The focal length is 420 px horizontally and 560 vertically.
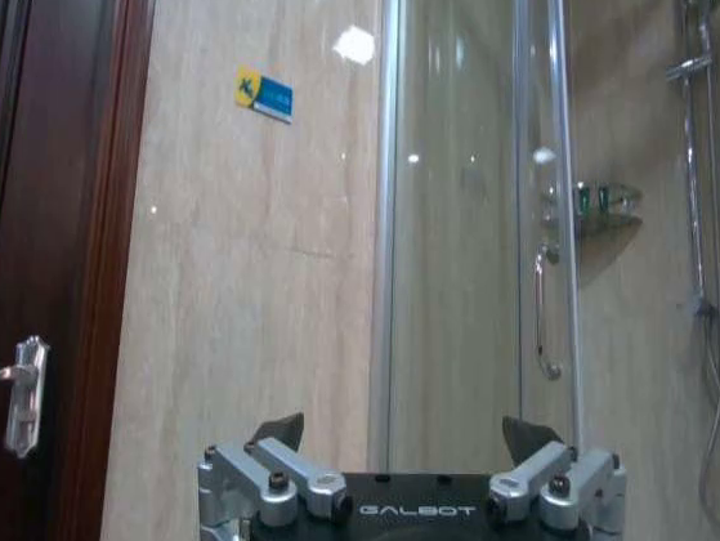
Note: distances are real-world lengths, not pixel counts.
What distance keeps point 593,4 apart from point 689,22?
1.225 ft

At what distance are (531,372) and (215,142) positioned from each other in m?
0.673

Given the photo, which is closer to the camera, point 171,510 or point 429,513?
point 429,513

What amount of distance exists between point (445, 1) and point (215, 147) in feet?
2.205

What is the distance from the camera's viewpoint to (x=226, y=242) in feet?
2.753

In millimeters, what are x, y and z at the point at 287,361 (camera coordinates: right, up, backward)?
(-148, -142, -872)

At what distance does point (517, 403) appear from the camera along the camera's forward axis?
64.9cm

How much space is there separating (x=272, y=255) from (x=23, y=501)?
52.1 cm

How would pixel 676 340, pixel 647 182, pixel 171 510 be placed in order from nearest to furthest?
pixel 171 510 → pixel 676 340 → pixel 647 182

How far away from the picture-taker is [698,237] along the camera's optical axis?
113.6cm

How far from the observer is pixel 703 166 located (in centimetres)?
114.7

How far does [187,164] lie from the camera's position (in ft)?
2.697

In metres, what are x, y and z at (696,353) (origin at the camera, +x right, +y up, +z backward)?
(0.952, -0.176, -1.114)

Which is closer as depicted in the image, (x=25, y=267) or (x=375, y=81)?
(x=25, y=267)

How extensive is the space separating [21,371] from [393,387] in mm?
685

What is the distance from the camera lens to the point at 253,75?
0.907 metres

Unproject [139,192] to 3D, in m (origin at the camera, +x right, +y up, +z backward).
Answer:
(-0.396, 0.105, -0.776)

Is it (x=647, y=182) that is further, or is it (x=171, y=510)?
(x=647, y=182)

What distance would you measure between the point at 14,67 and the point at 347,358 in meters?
0.737

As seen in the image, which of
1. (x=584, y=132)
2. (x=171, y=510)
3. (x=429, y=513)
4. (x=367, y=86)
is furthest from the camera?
(x=584, y=132)

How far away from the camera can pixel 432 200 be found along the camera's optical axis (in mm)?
1029

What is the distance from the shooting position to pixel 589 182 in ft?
4.753

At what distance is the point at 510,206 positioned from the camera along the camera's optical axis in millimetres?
716
